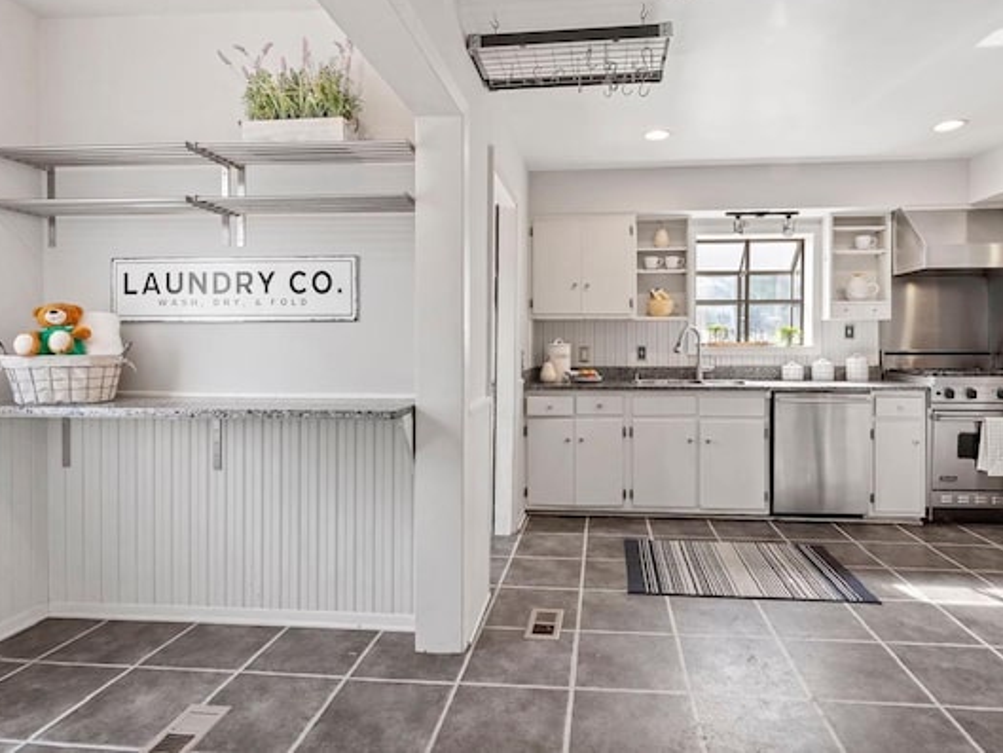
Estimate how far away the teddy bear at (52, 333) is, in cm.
226.8
